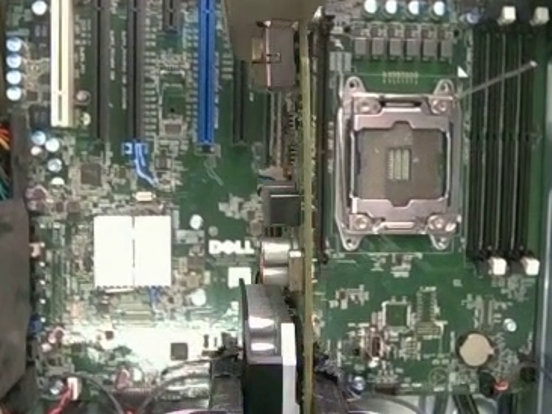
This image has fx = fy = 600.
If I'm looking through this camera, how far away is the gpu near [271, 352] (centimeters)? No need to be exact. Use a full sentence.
The depth of the gpu near [271, 352] is 13 centimeters.
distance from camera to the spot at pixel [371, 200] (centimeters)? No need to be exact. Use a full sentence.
The camera is separated from the spot at pixel [371, 200] by 36 centimeters.
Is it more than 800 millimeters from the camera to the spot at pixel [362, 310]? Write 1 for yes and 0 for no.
0
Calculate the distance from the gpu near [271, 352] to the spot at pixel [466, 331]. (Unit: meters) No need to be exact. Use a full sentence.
The spot at pixel [466, 331] lies at a distance from the gpu near [271, 352] of about 0.28 meters.
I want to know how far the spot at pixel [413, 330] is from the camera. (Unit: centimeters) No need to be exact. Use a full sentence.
In camera coordinates, the spot at pixel [413, 330] has a depth of 37 centimeters.
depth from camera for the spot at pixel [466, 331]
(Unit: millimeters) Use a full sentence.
The spot at pixel [466, 331] appears at a camera distance of 376 millimeters.
